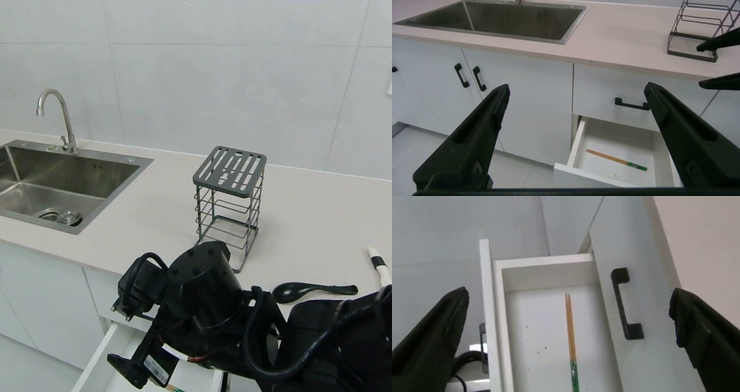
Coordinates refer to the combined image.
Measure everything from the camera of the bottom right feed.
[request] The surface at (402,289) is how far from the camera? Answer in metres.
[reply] 0.984 metres
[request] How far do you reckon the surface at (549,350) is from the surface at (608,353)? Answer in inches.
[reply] 5.4 inches
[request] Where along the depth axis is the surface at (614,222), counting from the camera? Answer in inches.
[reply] 16.6 inches
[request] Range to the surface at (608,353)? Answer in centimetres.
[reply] 61.1 centimetres
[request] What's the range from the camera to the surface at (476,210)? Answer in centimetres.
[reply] 109.9 centimetres
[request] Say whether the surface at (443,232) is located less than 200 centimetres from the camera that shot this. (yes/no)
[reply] Yes
